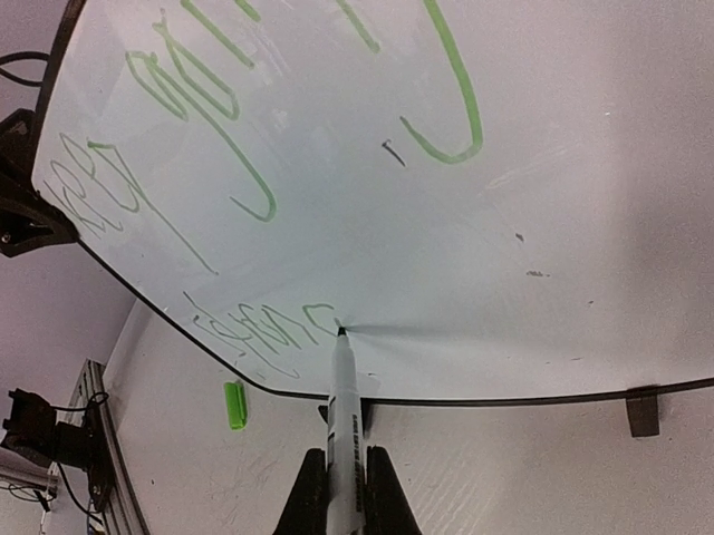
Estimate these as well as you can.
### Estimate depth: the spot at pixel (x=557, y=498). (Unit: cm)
roughly 13.4 cm

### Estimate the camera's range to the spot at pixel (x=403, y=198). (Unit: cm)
roughly 8.7 cm

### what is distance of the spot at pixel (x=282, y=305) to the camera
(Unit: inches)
roughly 5.9 in

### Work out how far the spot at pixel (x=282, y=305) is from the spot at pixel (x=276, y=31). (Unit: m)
roughly 0.105 m

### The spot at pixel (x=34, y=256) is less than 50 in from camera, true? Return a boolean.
true

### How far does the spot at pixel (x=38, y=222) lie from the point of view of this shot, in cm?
roughly 17.4 cm

